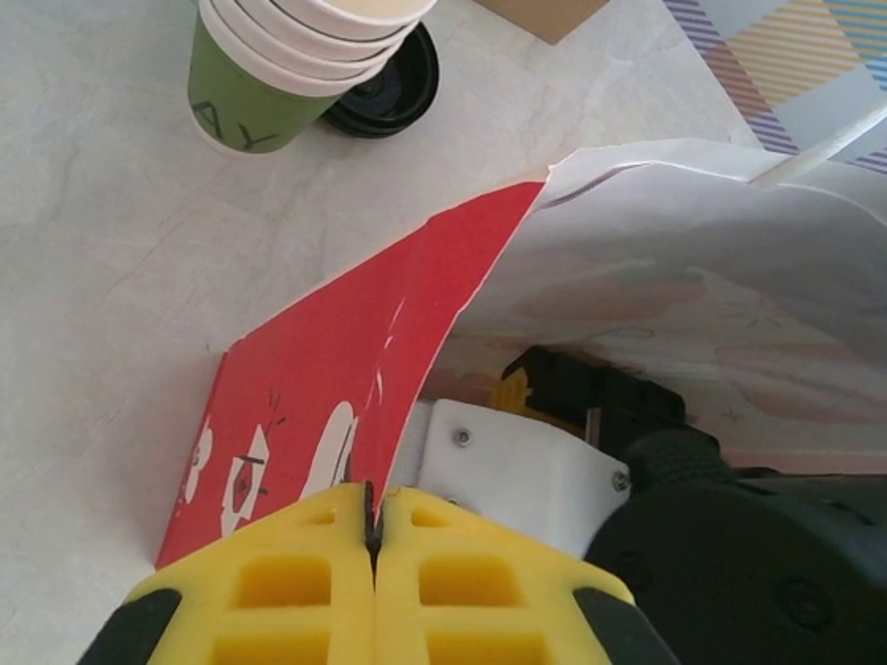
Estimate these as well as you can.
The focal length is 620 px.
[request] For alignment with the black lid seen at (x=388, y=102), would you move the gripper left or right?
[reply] right
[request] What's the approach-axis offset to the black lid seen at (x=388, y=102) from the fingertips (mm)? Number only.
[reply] 335
